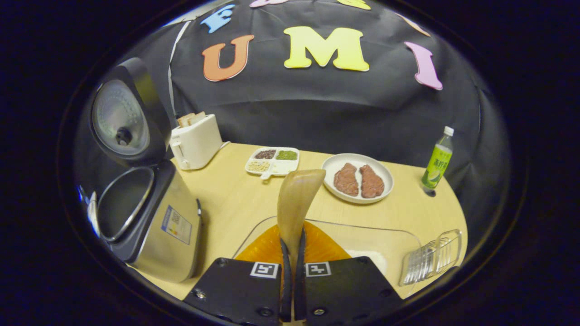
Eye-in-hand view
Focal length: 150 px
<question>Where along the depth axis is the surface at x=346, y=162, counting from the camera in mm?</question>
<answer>433</answer>
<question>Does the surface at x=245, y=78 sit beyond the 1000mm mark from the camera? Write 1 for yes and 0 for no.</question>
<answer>0</answer>
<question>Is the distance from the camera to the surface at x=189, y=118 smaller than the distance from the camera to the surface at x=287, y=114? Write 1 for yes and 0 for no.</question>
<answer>1</answer>
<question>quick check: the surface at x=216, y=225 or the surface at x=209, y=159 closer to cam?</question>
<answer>surface at x=216, y=225</answer>
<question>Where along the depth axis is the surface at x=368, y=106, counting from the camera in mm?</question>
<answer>472</answer>
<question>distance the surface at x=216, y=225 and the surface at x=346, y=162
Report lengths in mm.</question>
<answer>408</answer>
